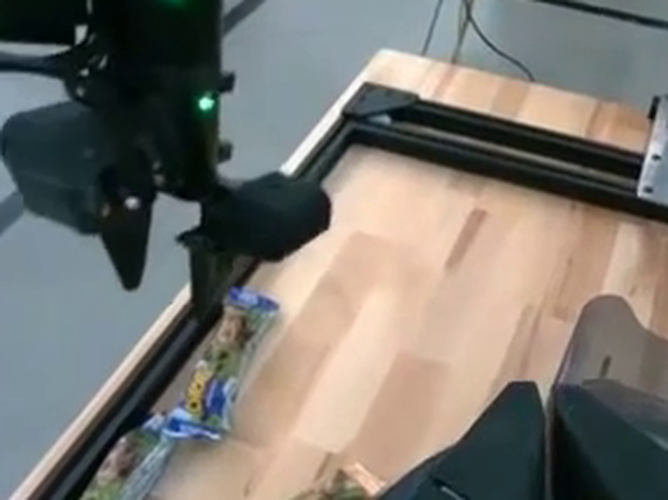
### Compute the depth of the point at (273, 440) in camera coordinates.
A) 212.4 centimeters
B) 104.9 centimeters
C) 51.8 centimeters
C) 51.8 centimeters

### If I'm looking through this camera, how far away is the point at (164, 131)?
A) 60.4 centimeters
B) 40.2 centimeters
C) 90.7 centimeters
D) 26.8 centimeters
B) 40.2 centimeters

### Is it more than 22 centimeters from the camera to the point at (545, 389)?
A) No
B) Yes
B) Yes

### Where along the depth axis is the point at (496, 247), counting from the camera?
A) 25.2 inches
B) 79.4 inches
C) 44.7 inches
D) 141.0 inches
A) 25.2 inches

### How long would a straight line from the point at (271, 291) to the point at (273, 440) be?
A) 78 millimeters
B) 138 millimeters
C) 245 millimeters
B) 138 millimeters

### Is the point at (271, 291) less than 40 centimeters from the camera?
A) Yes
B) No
B) No

